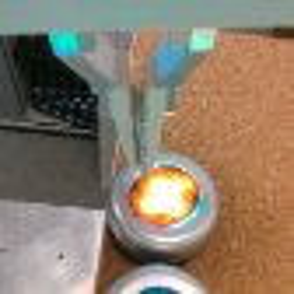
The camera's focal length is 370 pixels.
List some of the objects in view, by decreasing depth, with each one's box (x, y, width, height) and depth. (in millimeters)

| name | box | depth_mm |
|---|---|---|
| silver metal plate | [0, 200, 105, 94] | 672 |
| round silver container | [105, 150, 112, 112] | 208 |

